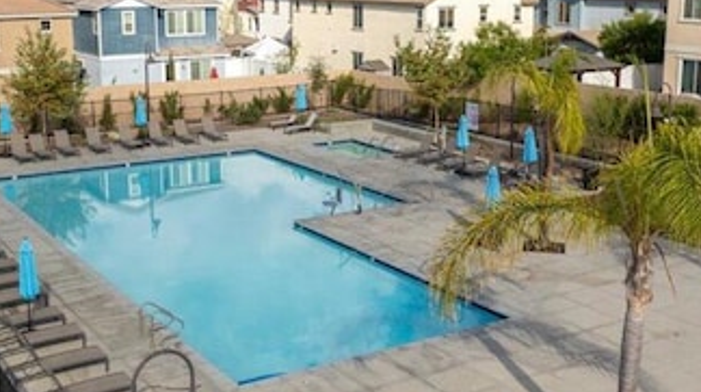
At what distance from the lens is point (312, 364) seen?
1774 cm

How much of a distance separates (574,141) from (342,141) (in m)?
15.6

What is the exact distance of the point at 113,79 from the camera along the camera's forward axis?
155 ft

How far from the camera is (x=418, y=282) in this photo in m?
20.7

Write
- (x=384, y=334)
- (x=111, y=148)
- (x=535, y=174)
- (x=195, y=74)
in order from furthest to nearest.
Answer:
(x=195, y=74) > (x=111, y=148) > (x=535, y=174) > (x=384, y=334)

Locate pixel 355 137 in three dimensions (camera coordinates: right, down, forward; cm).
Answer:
(21, -232, 3796)

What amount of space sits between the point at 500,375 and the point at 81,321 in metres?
7.89

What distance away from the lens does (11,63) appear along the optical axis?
42376 millimetres

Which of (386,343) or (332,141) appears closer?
(386,343)

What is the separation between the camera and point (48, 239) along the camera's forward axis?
23537 mm

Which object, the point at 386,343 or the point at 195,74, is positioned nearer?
the point at 386,343

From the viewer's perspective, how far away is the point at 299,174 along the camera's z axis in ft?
107

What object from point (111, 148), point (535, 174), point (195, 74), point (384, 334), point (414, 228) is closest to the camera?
point (384, 334)

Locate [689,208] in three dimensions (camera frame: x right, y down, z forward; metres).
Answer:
(3.54, 0.13, 10.18)

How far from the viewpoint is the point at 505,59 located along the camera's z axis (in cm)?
3723

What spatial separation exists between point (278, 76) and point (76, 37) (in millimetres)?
12406

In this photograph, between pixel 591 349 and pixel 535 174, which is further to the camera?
pixel 535 174

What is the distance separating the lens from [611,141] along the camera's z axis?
31924 millimetres

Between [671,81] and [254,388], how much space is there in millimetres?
31754

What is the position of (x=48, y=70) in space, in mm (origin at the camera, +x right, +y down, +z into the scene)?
(-10740, -4466, 33739)

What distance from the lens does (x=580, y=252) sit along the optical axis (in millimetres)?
22215

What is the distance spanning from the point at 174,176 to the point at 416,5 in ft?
68.7

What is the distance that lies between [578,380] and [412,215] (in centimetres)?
1106
